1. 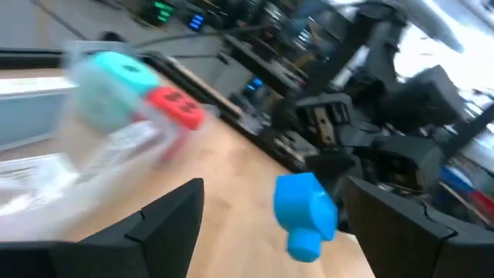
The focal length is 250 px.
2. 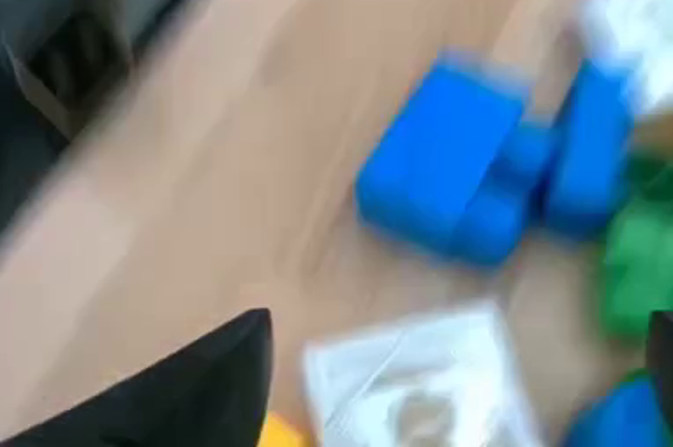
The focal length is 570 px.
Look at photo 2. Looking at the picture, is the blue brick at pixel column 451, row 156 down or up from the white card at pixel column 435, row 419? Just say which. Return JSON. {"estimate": "up"}
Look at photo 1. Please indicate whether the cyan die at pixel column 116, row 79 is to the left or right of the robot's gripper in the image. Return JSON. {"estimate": "left"}
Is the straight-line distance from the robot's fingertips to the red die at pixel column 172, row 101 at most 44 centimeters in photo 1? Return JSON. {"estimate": true}
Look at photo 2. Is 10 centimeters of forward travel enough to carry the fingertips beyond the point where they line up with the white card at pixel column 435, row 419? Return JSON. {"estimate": true}
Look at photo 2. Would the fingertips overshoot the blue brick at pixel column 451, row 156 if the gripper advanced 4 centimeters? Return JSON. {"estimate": false}
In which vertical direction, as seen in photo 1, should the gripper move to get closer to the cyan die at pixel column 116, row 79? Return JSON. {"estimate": "up"}
